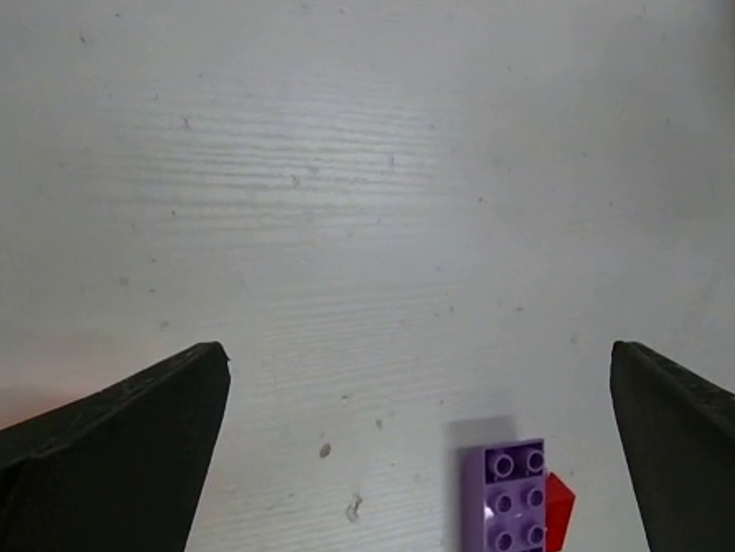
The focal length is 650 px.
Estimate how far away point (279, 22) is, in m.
0.251
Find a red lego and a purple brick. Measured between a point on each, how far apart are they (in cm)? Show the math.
Red lego: at (557, 495), depth ≈ 28.7 cm
Purple brick: at (503, 478), depth ≈ 27.4 cm
Difference across the image ≈ 2.8 cm
Depth difference = 28.7 - 27.4 = 1.3 cm
Total distance = √(difference across the image² + depth difference²) = √(2.8² + 1.3²) = 3.1 cm
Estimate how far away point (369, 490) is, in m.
0.265
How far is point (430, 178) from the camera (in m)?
0.279
